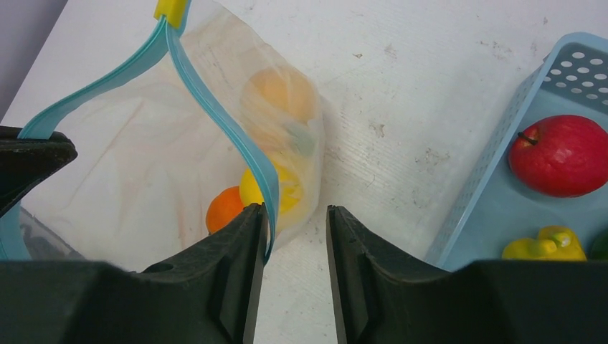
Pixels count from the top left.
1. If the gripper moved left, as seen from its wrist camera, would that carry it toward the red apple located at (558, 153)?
no
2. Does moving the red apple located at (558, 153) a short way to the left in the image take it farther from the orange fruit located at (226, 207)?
no
